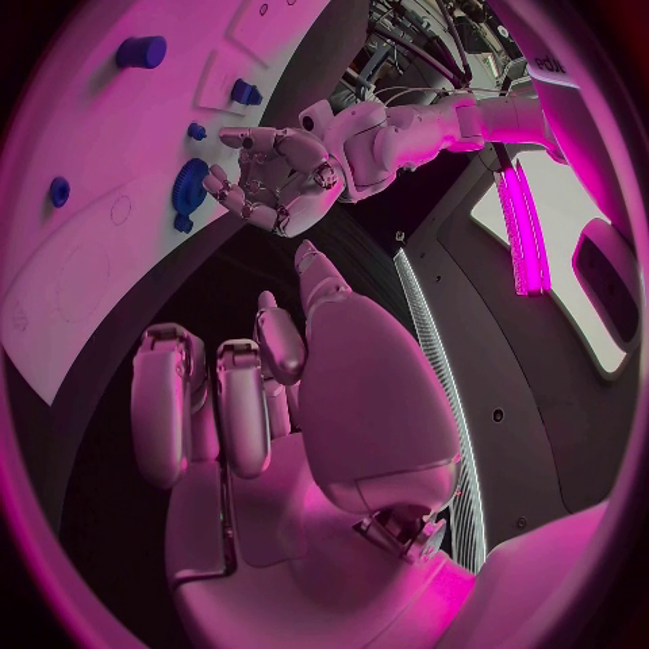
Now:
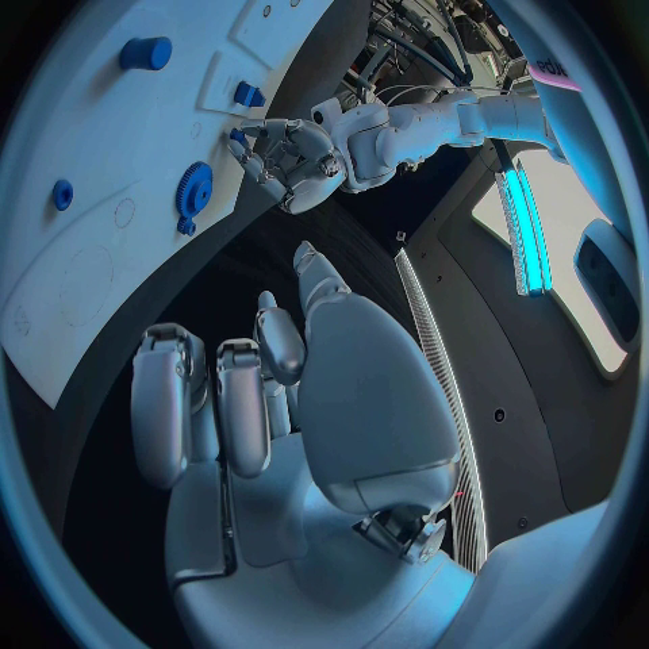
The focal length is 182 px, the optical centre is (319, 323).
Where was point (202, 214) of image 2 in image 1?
[198, 211]
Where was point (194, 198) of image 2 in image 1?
[190, 195]
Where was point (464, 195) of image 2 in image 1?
[463, 195]
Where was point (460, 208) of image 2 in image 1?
[459, 209]
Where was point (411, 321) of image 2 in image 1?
[410, 320]
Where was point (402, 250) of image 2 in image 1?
[401, 250]
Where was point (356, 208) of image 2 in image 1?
[355, 210]
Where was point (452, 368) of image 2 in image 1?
[450, 368]
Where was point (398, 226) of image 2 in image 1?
[397, 226]
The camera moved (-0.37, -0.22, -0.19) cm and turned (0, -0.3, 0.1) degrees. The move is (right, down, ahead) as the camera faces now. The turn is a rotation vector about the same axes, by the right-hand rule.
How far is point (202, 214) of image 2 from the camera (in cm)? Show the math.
Match in image 1: (198, 211)
Lens distortion: too large to triangulate
Estimated depth ≈ 23.6 cm
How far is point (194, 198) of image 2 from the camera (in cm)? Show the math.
Match in image 1: (190, 195)
Lens distortion: too large to triangulate
Estimated depth ≈ 17.0 cm
